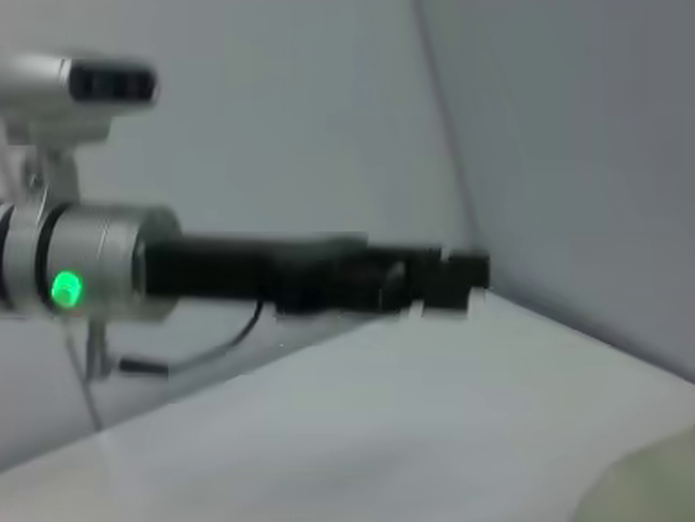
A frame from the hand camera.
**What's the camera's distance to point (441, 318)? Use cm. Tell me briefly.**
Roughly 90.3 cm.

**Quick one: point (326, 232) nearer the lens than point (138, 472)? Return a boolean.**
False

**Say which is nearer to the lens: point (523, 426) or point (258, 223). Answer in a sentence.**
Point (523, 426) is closer to the camera.

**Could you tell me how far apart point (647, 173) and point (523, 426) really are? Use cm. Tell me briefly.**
Somewhere around 17.9 cm.

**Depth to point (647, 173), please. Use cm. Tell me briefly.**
Approximately 67.6 cm.

